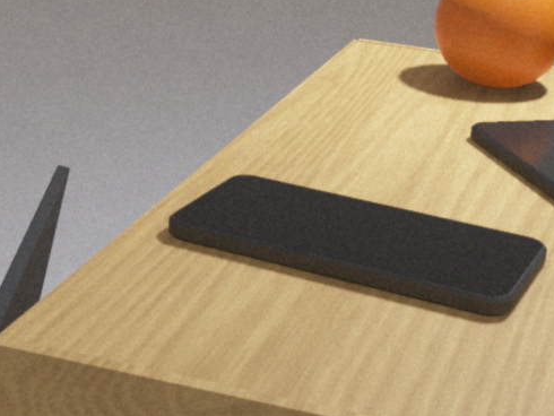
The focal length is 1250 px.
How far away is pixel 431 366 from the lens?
41.8 cm

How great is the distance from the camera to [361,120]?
0.675m

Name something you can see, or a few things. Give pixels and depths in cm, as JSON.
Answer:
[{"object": "phone", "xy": [364, 243], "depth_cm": 49.3}]

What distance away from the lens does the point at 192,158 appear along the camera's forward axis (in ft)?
4.927

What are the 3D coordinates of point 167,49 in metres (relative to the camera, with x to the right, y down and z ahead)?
(-0.172, -0.250, 1.979)

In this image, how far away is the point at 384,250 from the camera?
19.21 inches

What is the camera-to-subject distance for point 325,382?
0.403 meters

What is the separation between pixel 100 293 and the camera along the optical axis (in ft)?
1.490

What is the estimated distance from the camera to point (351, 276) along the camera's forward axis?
47.4 centimetres

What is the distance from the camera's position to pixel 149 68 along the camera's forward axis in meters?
1.866
